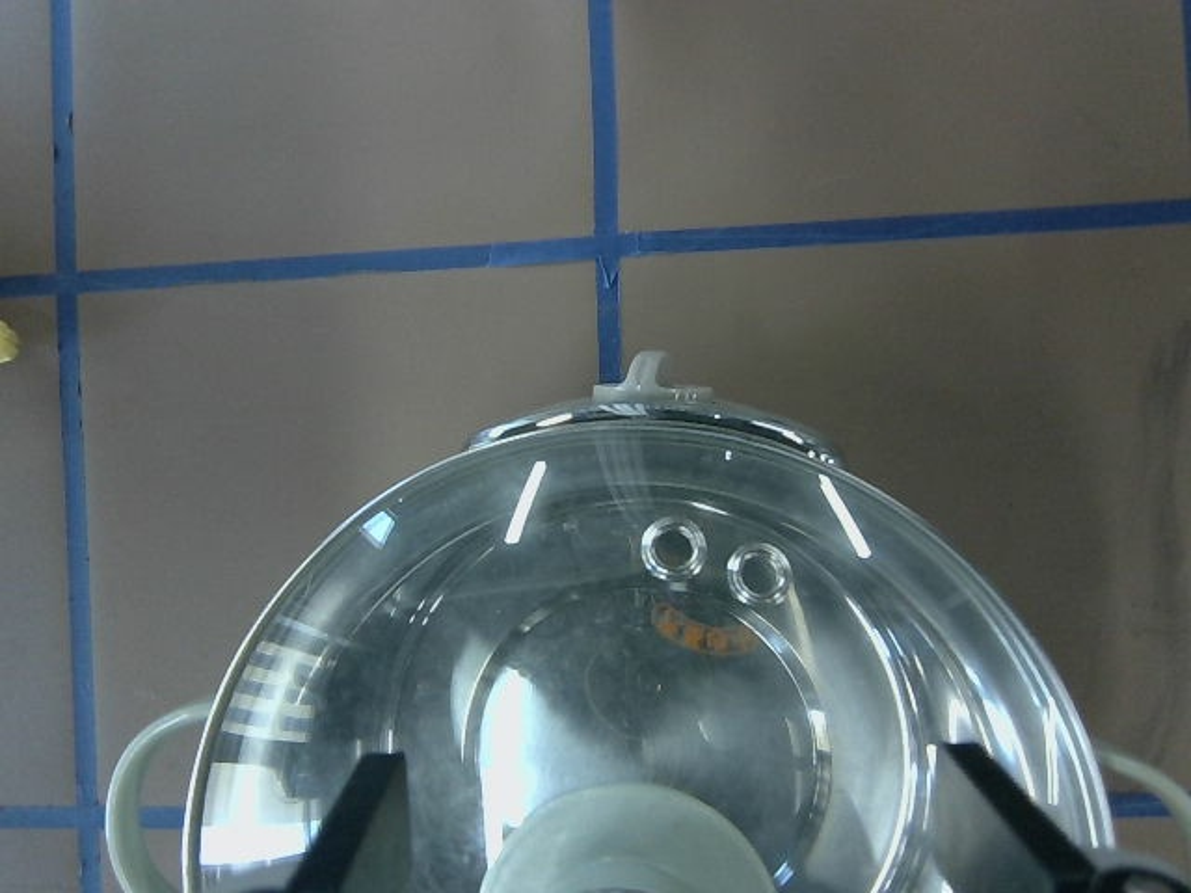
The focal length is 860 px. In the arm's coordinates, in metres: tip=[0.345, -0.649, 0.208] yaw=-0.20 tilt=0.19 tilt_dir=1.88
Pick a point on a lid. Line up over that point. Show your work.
Lid: pixel (655, 609)
Going straight down, the gripper lands at: (673, 657)
Offset right in the image ~ -0.005 m
Offset up in the image ~ 0.015 m
Image right, in the arm's axes = (cos(yaw), sin(yaw)) = (cos(-0.20), sin(-0.20)) = (0.980, -0.199)
Image up, in the arm's axes = (-sin(yaw), cos(yaw)) = (0.199, 0.980)
Move = offset right * image right + offset up * image up = -0.005 * (0.980, -0.199) + 0.015 * (0.199, 0.980) = (-0.002, 0.016) m
New position = tip + move = (0.345, -0.649) + (-0.002, 0.016) = (0.343, -0.633) m
Length of the move = sqrt((-0.002)**2 + 0.016**2) = 0.016 m
Lined up before the move (within 0.02 m)? 0.016 < 0.02, so yes
